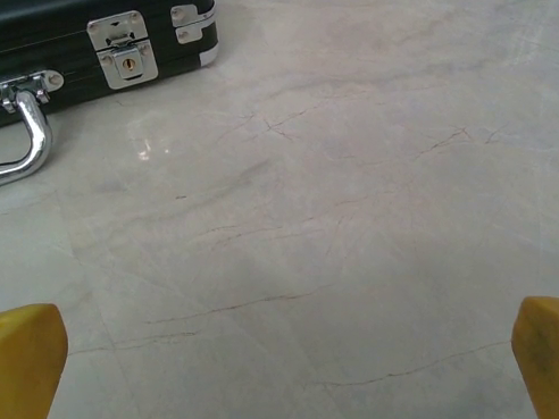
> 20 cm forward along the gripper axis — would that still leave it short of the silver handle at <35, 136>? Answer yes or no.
no
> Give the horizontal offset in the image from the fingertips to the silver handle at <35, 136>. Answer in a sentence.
Lining my fingers up with the silver handle at <35, 136> takes a sideways move of 11.8 cm to the left.
